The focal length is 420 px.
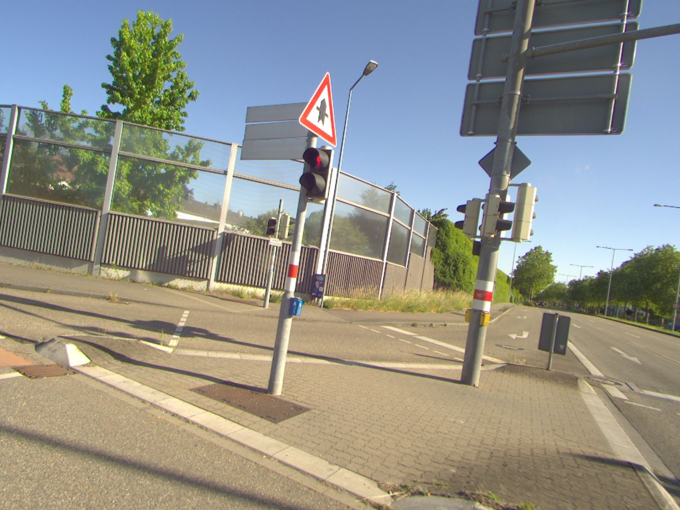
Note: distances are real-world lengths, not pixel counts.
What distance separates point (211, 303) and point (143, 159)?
19.0 ft

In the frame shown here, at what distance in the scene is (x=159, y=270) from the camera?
14.5m

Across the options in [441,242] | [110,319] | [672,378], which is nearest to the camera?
[110,319]

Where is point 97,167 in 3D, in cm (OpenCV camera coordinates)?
(-929, -323, 1564)

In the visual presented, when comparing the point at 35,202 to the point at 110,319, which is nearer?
the point at 110,319

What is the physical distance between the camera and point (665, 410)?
289 inches

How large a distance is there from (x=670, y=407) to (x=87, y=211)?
16564mm

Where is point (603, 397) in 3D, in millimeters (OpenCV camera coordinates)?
(4607, 2416, 7560)

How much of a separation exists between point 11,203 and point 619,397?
60.3 feet

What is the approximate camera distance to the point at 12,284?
10.6m

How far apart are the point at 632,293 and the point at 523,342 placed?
82.8 m

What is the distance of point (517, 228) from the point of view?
6.74 meters

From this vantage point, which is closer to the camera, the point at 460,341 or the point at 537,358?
the point at 537,358

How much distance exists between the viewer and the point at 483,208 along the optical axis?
7416 mm

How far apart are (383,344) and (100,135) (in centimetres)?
1372

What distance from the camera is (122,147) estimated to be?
14441 mm

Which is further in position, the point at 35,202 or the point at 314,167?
the point at 35,202

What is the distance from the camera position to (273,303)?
15.0 meters

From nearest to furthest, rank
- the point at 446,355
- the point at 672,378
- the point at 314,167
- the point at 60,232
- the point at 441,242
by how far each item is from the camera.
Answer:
the point at 314,167, the point at 446,355, the point at 672,378, the point at 60,232, the point at 441,242

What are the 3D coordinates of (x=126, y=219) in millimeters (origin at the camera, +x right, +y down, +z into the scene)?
(-7489, -1175, 14308)

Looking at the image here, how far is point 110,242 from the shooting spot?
14209 millimetres

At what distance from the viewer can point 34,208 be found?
46.9ft

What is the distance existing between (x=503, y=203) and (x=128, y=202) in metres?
14.7
